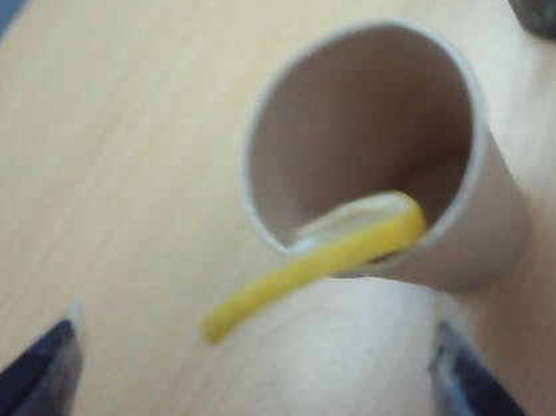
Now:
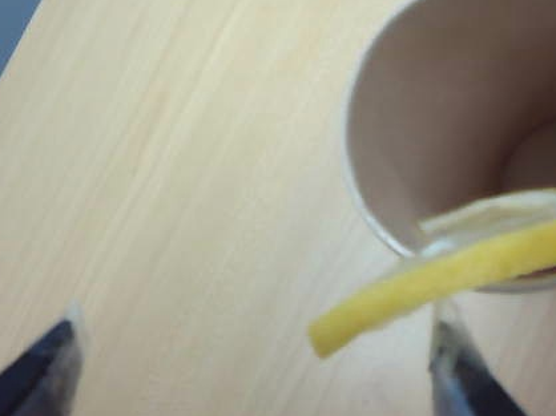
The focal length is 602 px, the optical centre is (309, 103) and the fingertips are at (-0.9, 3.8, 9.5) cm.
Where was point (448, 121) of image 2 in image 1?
[342, 154]
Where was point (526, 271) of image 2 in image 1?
[364, 259]
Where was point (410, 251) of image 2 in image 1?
[286, 250]
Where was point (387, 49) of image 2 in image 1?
[286, 88]
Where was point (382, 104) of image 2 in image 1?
[280, 133]
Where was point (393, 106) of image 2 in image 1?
[290, 137]
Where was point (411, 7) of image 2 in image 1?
[307, 55]
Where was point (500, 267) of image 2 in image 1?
[346, 257]
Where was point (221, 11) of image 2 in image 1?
[180, 42]
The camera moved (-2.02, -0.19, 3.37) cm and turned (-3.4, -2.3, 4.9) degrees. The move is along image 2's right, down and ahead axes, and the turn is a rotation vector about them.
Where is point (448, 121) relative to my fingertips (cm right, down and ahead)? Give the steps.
In image 1: (342, 154)
Lens distortion: small
Without the rotation = (342, 154) rotated by (3.4, 2.3, -4.9) degrees = (369, 114)
Disparity in x = 369 - 448 = -79 px
Pixels from centre = 369 - 309 = 60 px
Depth = (focal length * move right - pixels from centre * move ahead) / disparity = (602 * (-2.02) - 60 * 3.37) / (-79) = (-1216.04 - 202.2) / (-79) = -1418.24 / (-79) = 18.0 cm
Right of the camera = (x - centre x) * depth / focal length = (448 - 309) * 18.0 / 602 = 4.2 cm
Down from the camera = (y - centre y) * depth / focal length = (121 - 103) * 18.0 / 602 = 0.5 cm
From the fingertips = (right, down, depth) - fingertips = (4.2, 0.5, 18.0) - (-0.9, 3.8, 9.5) = (5.1, -3.3, 8.5) cm
Between the fingers? no
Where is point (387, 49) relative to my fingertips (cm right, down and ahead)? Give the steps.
In image 1: (286, 88)
Lens distortion: small
Without the rotation = (286, 88) rotated by (3.4, 2.3, -4.9) degrees = (307, 53)
Disparity in x = 307 - 387 = -80 px
Pixels from centre = 307 - 309 = -2 px
Depth = (focal length * move right - pixels from centre * move ahead) / disparity = (602 * (-2.02) - (-2) * 3.37) / (-80) = (-1216.04 - (-6.74)) / (-80) = -1209.3 / (-80) = 15.1 cm
Right of the camera = (x - centre x) * depth / focal length = (387 - 309) * 15.1 / 602 = 2.0 cm
Down from the camera = (y - centre y) * depth / focal length = (49 - 103) * 15.1 / 602 = -1.4 cm
From the fingertips = (right, down, depth) - fingertips = (2.0, -1.4, 15.1) - (-0.9, 3.8, 9.5) = (2.9, -5.2, 5.6) cm
Between the fingers? no
